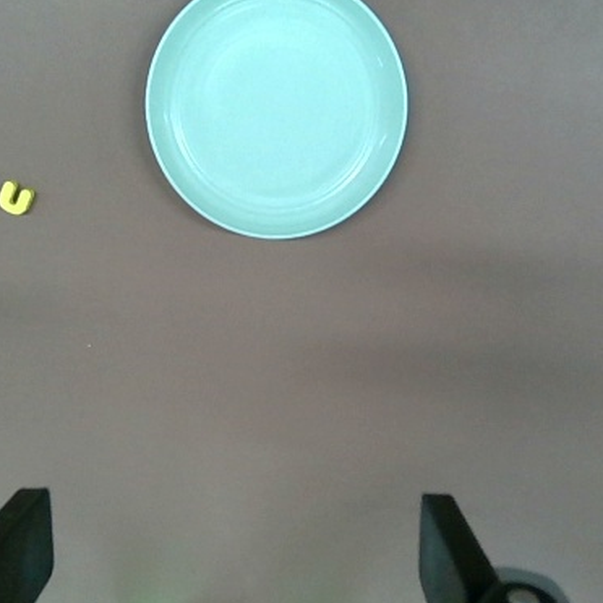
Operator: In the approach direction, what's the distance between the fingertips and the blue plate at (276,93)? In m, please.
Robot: 0.35 m.
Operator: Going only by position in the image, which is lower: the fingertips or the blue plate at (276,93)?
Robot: The fingertips.
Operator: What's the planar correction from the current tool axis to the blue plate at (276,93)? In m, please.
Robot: 0.01 m to the right and 0.17 m up.
